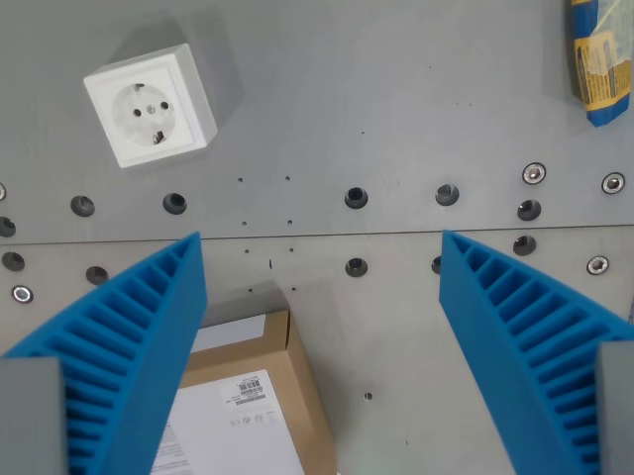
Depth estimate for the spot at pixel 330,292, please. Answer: ~19.7 in
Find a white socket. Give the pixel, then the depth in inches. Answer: 150,104, 15.7 in
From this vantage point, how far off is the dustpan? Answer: No dustpan in view, so I can't say.
